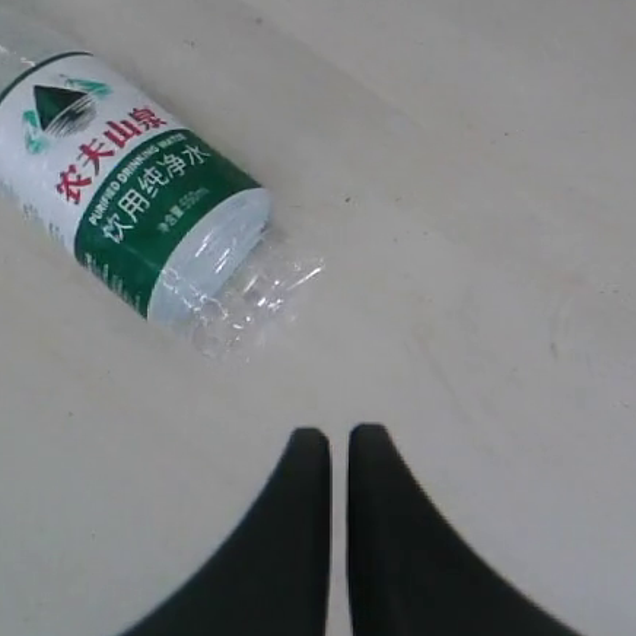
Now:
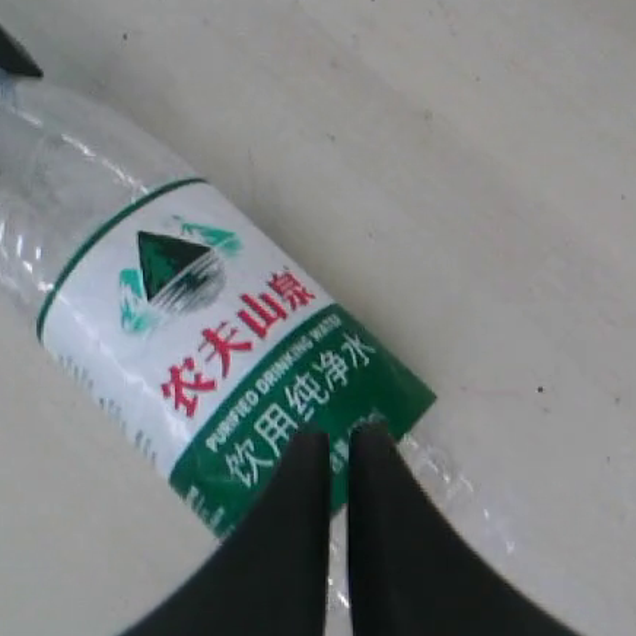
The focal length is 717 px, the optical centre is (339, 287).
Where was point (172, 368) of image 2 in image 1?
[62, 173]
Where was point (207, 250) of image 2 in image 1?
[84, 94]
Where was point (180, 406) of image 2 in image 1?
[70, 198]
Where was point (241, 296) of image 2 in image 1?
[107, 122]
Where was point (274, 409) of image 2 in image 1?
[131, 192]
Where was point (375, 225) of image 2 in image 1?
[223, 99]
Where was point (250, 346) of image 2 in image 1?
[113, 153]
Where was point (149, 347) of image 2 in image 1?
[46, 161]
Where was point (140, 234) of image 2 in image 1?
[36, 87]
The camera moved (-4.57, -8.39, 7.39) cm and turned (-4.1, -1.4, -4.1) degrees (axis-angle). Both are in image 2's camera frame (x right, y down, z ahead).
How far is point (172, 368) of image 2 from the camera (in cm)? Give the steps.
Same point in image 1: (62, 173)
Lens distortion: small
Corrected for the turn = (62, 173) rotated by (4.1, 1.4, 4.1) degrees = (89, 102)
Disparity in y = 102 − 368 = -266 px
Pixels from centre = 102 − 287 = -185 px
Depth = (focal length × move down − pixels from centre × move ahead) / disparity = (717 × (-8.39) − (-185) × 7.39) / (-266) = (-6015.63 − (-1367.15)) / (-266) = -4648.48 / (-266) = 17.5 cm
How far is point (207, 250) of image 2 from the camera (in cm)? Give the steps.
Same point in image 1: (84, 94)
Lens distortion: small
Corrected for the turn = (84, 94) rotated by (4.1, 1.4, 4.1) degrees = (114, 22)
Disparity in y = 22 − 250 = -228 px
Pixels from centre = 22 − 287 = -265 px
Depth = (focal length × move down − pixels from centre × move ahead) / disparity = (717 × (-8.39) − (-265) × 7.39) / (-228) = (-6015.63 − (-1958.35)) / (-228) = -4057.28 / (-228) = 17.8 cm
